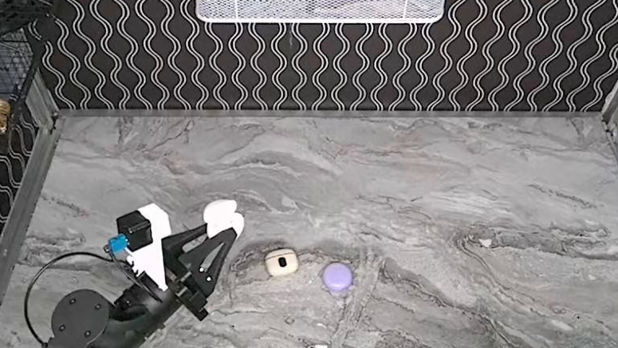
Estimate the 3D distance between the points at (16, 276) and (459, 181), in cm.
80.5
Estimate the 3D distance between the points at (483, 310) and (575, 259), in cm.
19.8
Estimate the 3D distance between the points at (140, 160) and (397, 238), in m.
0.51
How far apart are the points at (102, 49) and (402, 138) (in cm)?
61.3
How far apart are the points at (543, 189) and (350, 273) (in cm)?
41.7
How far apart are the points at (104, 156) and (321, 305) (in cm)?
52.5
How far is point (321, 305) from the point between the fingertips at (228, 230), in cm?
30.7
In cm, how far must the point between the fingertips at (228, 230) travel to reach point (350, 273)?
32.8
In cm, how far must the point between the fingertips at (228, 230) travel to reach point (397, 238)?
41.7
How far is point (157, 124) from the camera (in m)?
1.22
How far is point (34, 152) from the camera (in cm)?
122.8
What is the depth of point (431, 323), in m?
0.95
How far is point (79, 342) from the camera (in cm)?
57.1
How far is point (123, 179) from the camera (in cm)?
112.6
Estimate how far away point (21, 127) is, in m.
1.19
